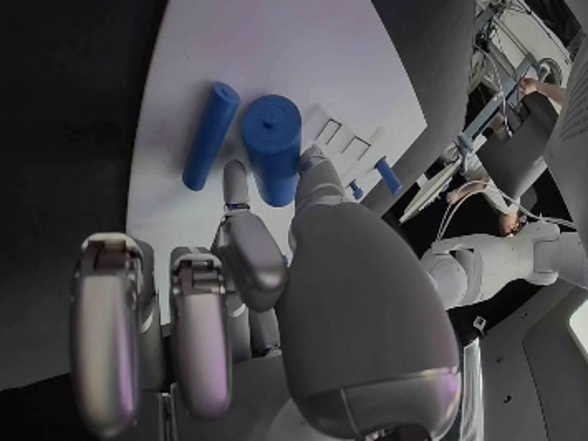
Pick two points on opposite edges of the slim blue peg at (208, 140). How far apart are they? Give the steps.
Real span ≈ 5.1 cm
Edge pixels: (190, 189), (229, 87)
Apparent span = sqrt((229 - 190)^2 + (189 - 87)^2) = 109 px
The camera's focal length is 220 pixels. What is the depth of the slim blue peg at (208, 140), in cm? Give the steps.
Depth = focal length * real span / apparent span = 220 * 5.1 / 109 = 10.3 cm
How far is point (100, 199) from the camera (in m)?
0.106
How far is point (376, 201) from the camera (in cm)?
51.4
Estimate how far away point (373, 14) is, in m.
0.113
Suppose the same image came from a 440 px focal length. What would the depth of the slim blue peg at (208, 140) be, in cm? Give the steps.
Depth = focal length * real span / apparent span = 440 * 5.1 / 109 = 20.6 cm
